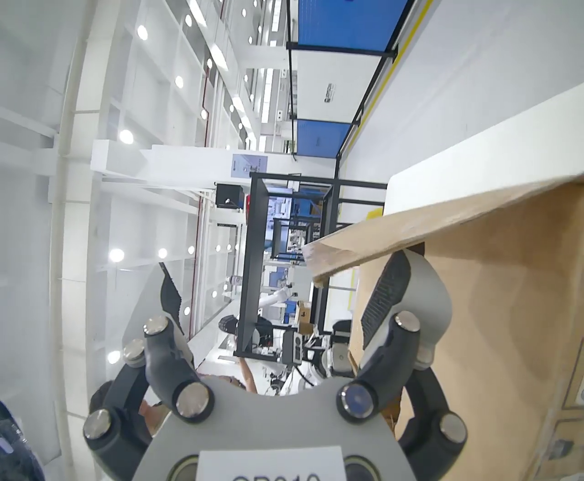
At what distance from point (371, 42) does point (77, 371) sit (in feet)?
20.159

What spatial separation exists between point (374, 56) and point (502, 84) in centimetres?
178.3

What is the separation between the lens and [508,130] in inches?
10.89

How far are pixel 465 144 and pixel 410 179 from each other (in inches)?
7.59

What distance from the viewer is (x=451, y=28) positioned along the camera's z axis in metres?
1.260

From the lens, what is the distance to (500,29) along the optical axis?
887 mm

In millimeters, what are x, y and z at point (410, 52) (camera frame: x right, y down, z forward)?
(1117, -1649, 1833)

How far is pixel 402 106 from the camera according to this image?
1976 mm

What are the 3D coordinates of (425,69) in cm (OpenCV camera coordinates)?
(107.6, -129.4, 158.8)

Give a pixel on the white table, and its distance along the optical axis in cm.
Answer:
(478, 154), 33.3 cm

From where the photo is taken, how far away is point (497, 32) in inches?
35.76

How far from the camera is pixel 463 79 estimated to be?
3.858 ft

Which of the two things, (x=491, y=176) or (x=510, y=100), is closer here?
(x=491, y=176)

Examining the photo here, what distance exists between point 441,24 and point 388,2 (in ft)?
2.046

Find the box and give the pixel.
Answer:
[502,318]

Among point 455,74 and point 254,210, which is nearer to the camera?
point 254,210

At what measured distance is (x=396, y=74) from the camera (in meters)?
2.148

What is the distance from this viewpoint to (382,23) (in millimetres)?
1872

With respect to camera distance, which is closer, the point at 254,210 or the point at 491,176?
the point at 491,176
